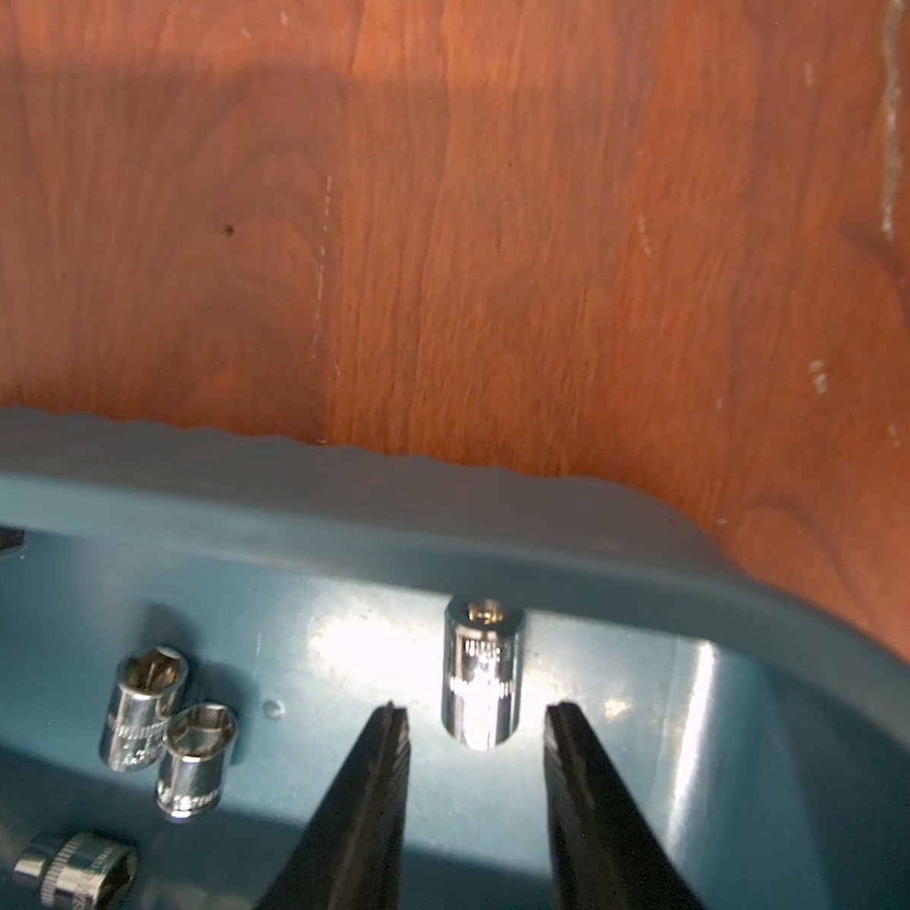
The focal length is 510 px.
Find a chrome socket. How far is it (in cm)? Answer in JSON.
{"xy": [481, 627], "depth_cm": 10.4}
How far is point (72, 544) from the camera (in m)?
0.130
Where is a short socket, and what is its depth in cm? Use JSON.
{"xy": [152, 671], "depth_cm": 12.9}
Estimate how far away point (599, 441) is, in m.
0.107
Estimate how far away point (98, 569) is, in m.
0.131
